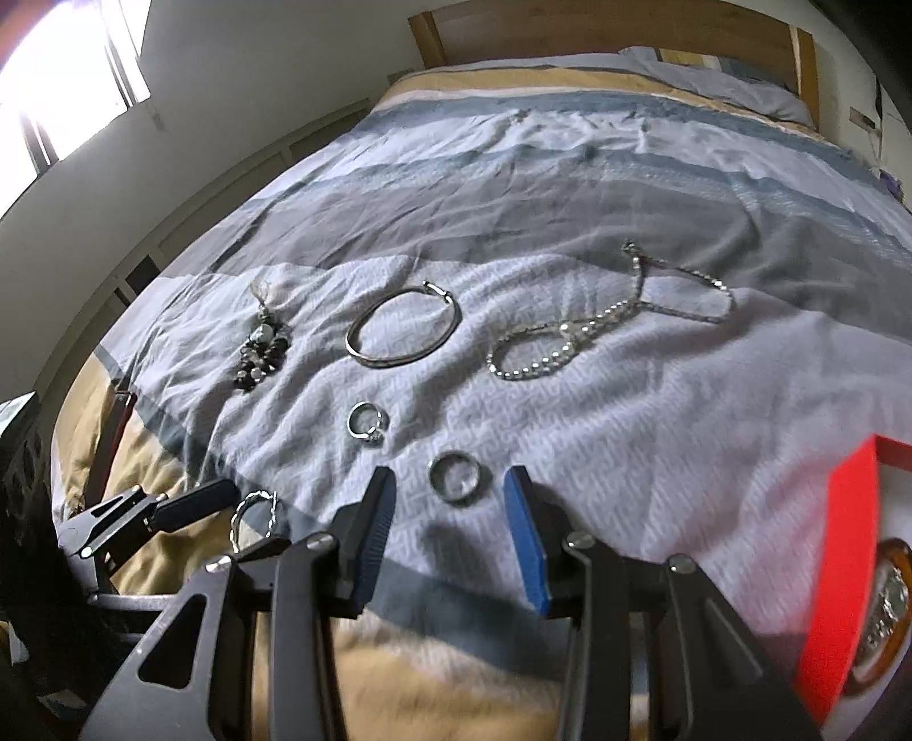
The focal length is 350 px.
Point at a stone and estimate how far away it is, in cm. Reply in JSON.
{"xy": [369, 425], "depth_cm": 16.2}
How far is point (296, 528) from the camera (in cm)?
14.0
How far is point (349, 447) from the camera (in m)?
0.158
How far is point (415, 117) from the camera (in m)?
0.768
